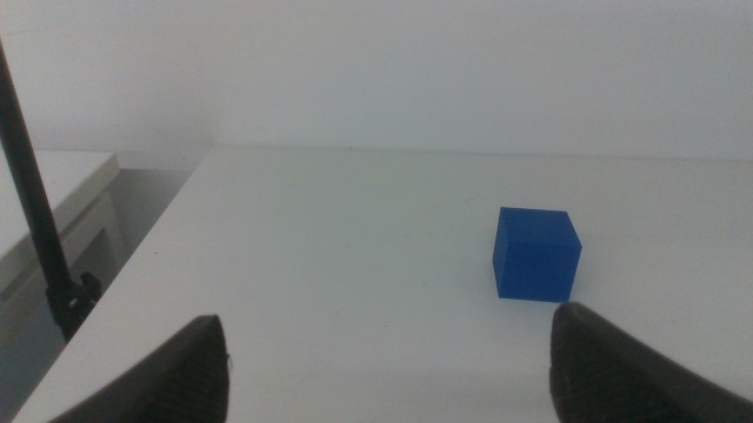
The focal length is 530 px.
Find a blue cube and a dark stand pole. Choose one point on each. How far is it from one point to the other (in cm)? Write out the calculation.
Blue cube: pixel (535, 254), depth ~ 36.7 cm
Dark stand pole: pixel (42, 223), depth ~ 39.6 cm
Offset across the image ~ 35.6 cm
Depth offset = 39.6 - 36.7 = 2.9 cm
Distance = sqrt(offset across the image**2 + depth offset**2) = sqrt(35.6**2 + 2.9**2) = 35.7 cm
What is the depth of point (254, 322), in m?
0.369
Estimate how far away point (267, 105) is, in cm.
60.3
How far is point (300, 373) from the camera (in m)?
0.330
